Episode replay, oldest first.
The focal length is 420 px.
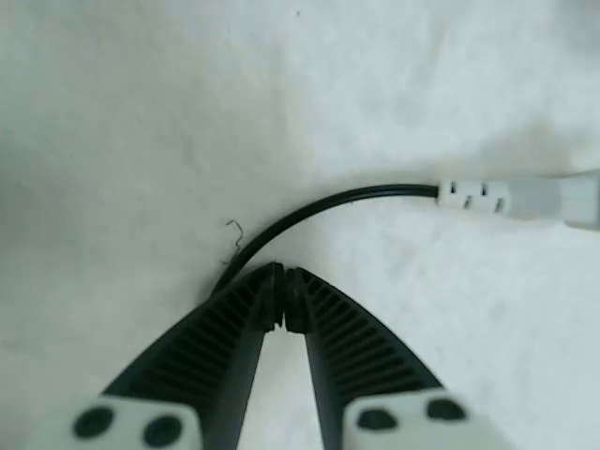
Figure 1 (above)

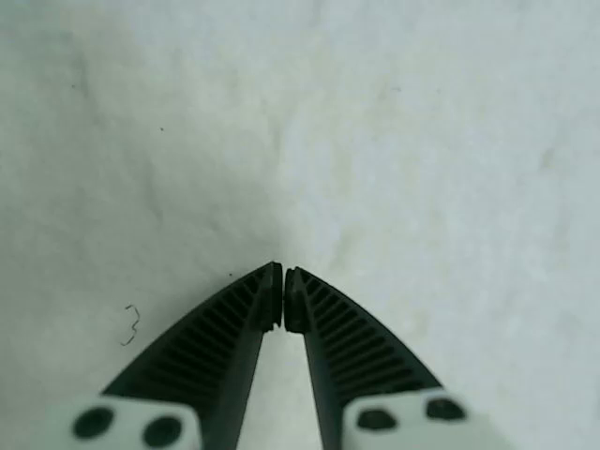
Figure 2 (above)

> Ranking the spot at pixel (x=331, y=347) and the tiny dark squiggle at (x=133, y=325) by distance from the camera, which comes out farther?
the tiny dark squiggle at (x=133, y=325)
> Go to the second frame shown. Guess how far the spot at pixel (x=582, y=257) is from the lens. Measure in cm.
14.6 cm
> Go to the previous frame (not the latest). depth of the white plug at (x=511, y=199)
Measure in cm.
10.5 cm
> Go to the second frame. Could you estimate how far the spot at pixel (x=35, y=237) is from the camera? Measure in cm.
13.0 cm
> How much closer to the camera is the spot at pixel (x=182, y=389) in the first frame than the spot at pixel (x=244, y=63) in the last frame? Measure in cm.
4.9 cm
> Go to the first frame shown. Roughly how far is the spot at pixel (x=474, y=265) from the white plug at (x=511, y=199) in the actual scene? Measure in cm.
2.6 cm
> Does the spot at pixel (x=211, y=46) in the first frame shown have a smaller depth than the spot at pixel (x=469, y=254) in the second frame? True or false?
true
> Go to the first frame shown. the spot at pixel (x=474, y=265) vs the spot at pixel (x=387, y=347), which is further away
the spot at pixel (x=474, y=265)
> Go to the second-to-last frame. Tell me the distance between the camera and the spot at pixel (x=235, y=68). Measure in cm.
10.9 cm
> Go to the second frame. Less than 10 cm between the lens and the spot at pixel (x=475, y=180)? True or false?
false
